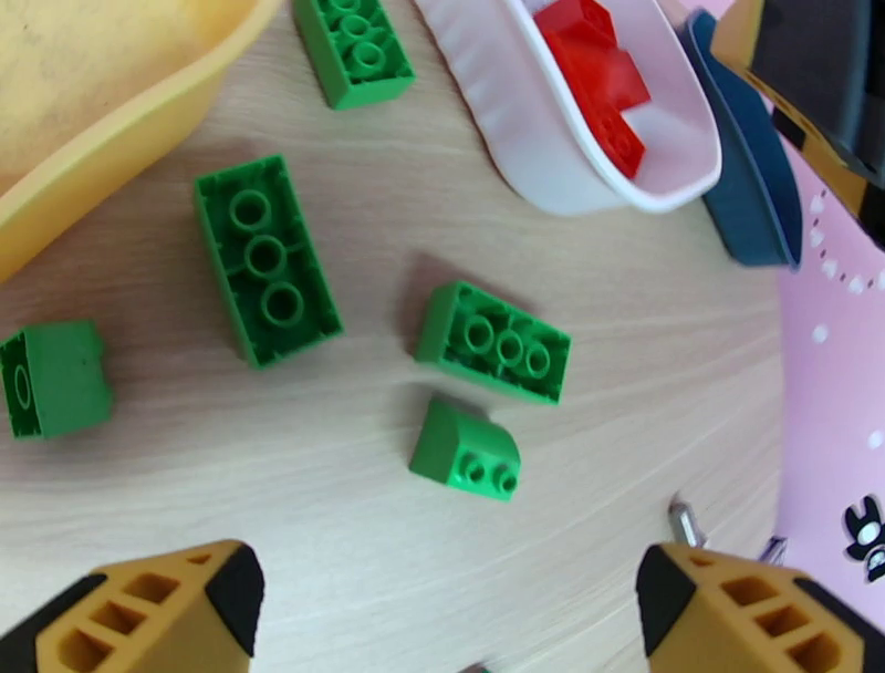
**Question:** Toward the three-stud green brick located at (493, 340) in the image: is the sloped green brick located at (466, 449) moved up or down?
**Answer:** Up.

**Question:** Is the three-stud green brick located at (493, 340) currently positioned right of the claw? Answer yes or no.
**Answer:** Yes.

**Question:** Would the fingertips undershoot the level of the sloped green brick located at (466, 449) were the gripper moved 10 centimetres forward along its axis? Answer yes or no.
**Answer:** No.

